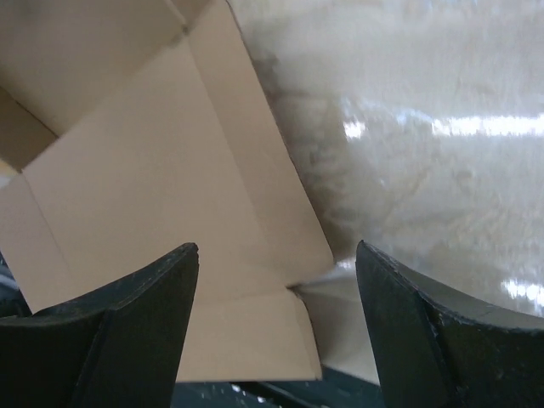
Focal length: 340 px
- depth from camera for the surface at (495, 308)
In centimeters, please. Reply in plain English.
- Looks like 7.6cm.
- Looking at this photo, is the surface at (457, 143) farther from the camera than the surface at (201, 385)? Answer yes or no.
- no
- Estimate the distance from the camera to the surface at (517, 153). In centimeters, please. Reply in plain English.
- Estimated at 16.2cm.
